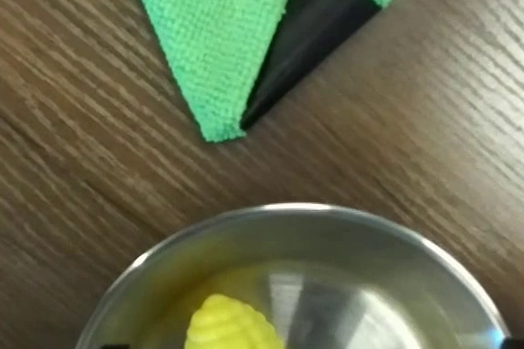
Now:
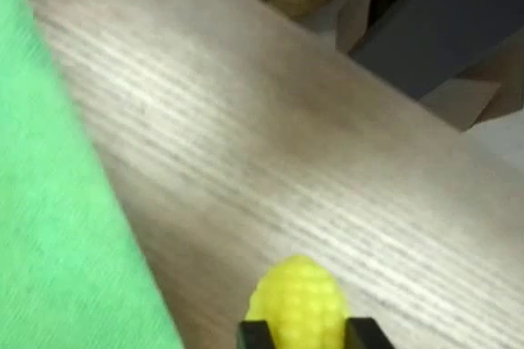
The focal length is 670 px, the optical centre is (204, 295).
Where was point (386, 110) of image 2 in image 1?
out of view
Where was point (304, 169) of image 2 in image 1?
out of view
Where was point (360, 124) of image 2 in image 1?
out of view
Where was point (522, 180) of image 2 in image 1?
out of view
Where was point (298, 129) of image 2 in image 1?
out of view
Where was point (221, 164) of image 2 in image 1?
out of view
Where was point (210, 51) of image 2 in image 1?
out of view
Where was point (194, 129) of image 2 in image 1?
out of view
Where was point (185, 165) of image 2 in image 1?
out of view
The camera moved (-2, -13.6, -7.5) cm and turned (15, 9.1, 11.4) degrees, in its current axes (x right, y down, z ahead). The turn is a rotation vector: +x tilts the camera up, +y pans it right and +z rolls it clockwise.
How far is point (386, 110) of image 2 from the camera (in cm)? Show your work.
Same point in image 1: out of view, so can't triangulate
Depth by eye ~ 32.6 cm
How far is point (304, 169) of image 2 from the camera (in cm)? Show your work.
Same point in image 1: out of view, so can't triangulate
Depth by eye ~ 31.9 cm
